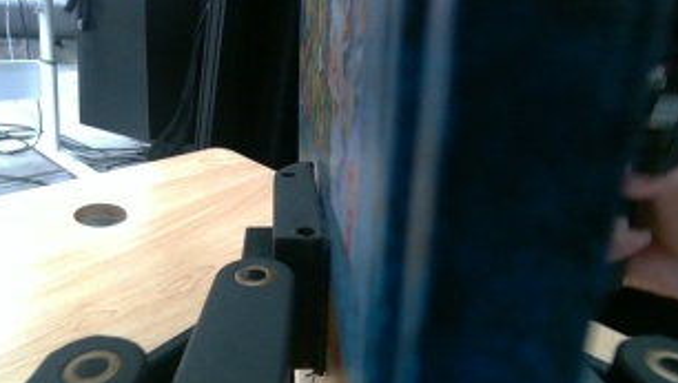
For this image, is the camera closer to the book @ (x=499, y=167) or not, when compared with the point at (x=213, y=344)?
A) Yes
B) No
A) Yes
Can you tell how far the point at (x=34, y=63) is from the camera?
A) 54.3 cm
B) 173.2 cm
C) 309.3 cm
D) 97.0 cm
B) 173.2 cm
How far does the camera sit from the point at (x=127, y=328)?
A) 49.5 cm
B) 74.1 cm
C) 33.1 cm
C) 33.1 cm
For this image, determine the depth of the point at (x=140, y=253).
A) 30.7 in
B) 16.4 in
B) 16.4 in
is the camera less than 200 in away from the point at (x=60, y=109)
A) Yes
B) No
A) Yes
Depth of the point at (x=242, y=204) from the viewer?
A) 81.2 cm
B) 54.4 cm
B) 54.4 cm
